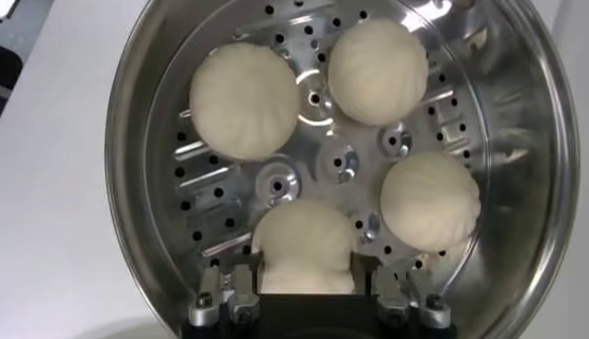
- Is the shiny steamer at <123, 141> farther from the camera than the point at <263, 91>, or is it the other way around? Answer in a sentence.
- Depth comparison of the shiny steamer at <123, 141> and the point at <263, 91>: the farther is the point at <263, 91>.
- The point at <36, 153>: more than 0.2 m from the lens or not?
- Yes
